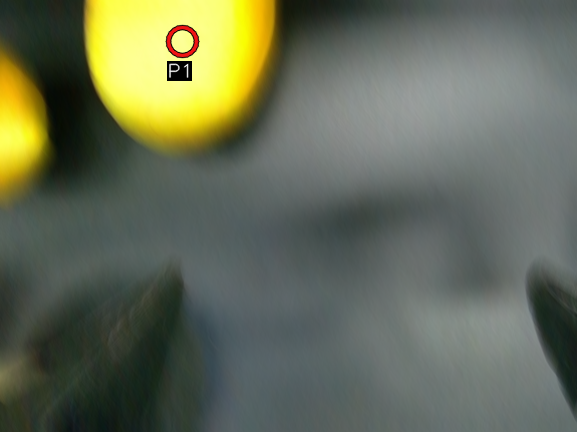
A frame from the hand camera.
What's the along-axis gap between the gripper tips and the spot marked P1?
It's 5.3 cm.
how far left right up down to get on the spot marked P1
Needs 5.1 cm to the left and 5.0 cm up to point at the spot marked P1.
